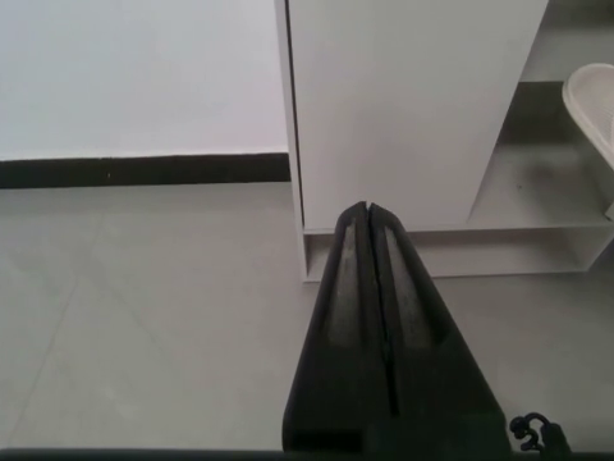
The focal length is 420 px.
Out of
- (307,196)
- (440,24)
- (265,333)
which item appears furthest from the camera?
(265,333)

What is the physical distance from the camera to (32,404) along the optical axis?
61.4 cm

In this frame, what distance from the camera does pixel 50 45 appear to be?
663 millimetres

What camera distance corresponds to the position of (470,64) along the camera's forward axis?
41.3 cm

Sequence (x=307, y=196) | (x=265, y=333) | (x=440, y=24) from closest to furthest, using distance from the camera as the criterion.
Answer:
(x=440, y=24), (x=307, y=196), (x=265, y=333)

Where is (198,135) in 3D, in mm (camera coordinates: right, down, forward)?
(-196, -173, 772)

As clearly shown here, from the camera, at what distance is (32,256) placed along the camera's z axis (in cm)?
76.2

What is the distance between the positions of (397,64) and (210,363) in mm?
486

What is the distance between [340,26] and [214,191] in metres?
0.51

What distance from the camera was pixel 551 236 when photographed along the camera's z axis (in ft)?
2.37

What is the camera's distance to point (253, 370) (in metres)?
0.62

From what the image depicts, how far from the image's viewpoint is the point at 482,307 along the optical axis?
676 mm

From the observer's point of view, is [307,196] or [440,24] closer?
[440,24]

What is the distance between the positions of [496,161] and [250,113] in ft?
1.41

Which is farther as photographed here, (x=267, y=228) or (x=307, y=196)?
(x=267, y=228)

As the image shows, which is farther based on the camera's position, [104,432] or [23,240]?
[23,240]

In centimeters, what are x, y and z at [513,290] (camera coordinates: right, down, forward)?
(35.5, 10.2, 69.6)

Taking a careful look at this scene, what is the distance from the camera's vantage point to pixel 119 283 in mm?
723

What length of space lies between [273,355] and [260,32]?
0.49 m

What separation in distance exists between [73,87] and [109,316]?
1.247 ft

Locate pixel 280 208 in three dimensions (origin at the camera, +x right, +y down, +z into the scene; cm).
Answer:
(-5.0, -4.2, 80.1)

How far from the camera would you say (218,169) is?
0.82m

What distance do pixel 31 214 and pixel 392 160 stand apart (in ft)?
2.29
